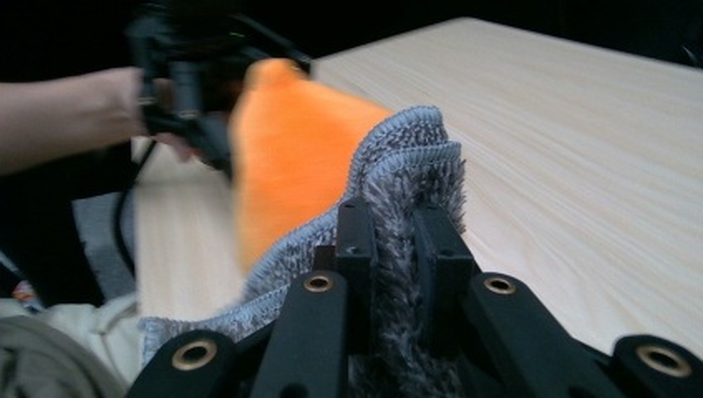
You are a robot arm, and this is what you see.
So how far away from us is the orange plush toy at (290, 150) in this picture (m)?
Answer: Roughly 0.170m from the viewpoint.
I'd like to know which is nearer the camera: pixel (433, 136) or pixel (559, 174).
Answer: Closer: pixel (433, 136)
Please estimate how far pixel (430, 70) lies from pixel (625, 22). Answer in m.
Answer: Close to 1.241m.
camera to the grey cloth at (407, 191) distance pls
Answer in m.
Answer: Roughly 0.101m.
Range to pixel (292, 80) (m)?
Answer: Roughly 0.194m from the viewpoint.
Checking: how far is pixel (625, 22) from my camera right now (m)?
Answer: Pixel (625, 22) sits about 1.268m away.
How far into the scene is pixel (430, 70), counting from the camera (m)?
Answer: The depth is 0.497m.
